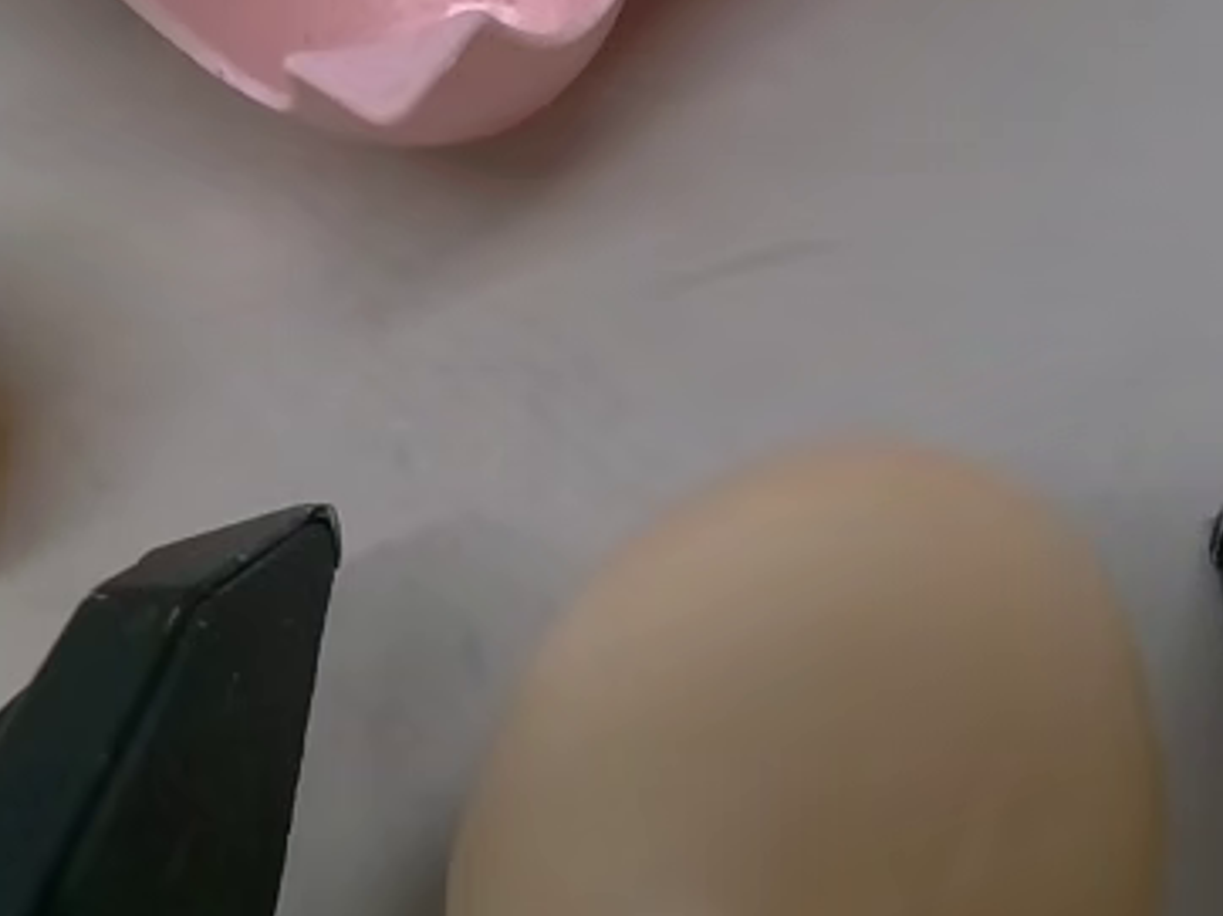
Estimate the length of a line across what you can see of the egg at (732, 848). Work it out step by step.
Physical span ≈ 4.2 cm
Opposite edges: (454, 848), (1163, 848)
Span in the image = 1163 - 454 = 709 px
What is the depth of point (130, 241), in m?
0.137
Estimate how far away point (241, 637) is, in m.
0.081
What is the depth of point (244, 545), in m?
0.086
